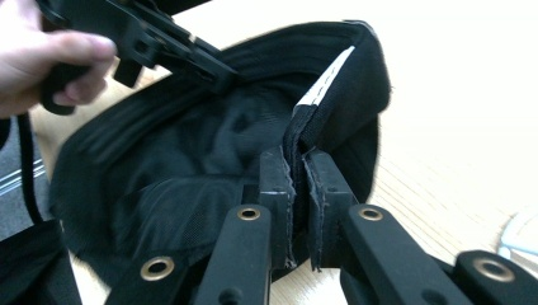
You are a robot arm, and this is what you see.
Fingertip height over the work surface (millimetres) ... 86
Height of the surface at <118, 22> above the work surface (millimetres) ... 105
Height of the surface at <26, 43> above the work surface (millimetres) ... 105
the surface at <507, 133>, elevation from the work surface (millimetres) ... 0
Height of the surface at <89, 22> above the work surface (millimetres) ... 108
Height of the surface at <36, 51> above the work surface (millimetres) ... 100
